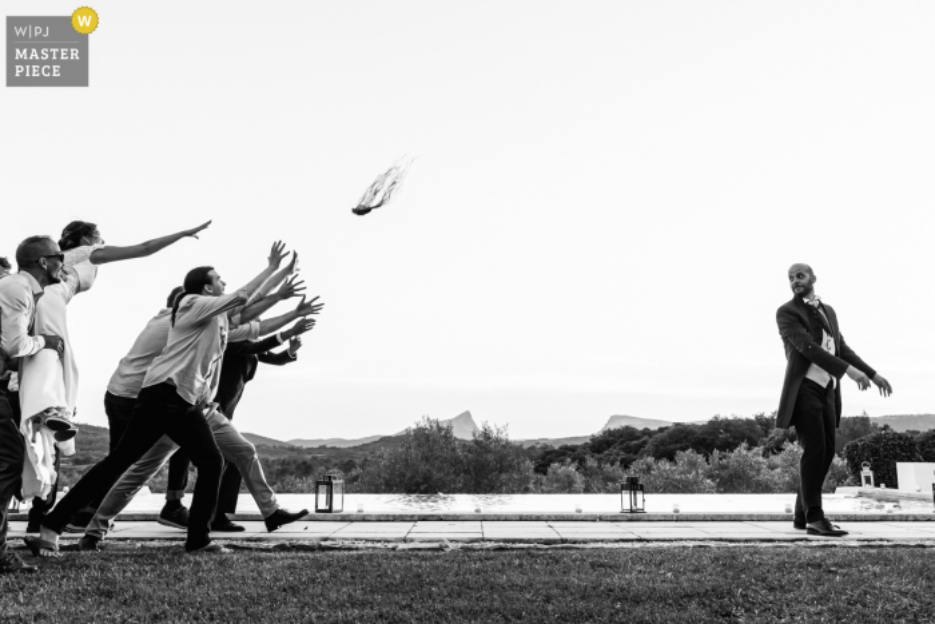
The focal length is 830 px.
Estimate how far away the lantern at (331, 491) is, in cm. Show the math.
Opposite edges: (329, 474), (329, 513)
Actual size ≈ 38.3 cm
Apparent size = 513 − 474 = 39 px
Distance from the camera = focal length × actual size ÷ apparent size = 830 × 38.3 ÷ 39 = 815.1 cm
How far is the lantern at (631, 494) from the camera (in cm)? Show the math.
Opposite edges: (632, 474), (632, 513)
Actual size ≈ 39.8 cm
Apparent size = 513 − 474 = 39 px
Distance from the camera = focal length × actual size ÷ apparent size = 830 × 39.8 ÷ 39 = 847.0 cm
